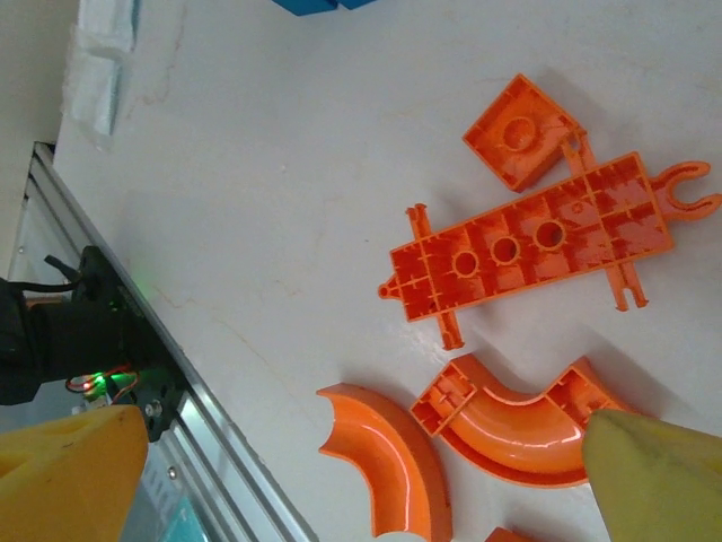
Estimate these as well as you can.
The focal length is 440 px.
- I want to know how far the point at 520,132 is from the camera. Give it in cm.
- about 16.9cm
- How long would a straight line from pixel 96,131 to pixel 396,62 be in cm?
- about 33.7cm
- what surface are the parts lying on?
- a pale grey-white tabletop
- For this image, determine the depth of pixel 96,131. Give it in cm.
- about 41.7cm
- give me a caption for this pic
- Orange plastic toy pieces on a pale table, seen between a robot gripper's yellowish fingers.
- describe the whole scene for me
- Several orange plastic toy parts lie on a pale tabletop, including a long chassis-like piece with holes, a square block and curved trough pieces. Yellowish gripper fingers poke in at the bottom corners, and a bit of blue shows at the top edge. On the left, a metal rail runs along the table edge with a black device and a green light beside it.
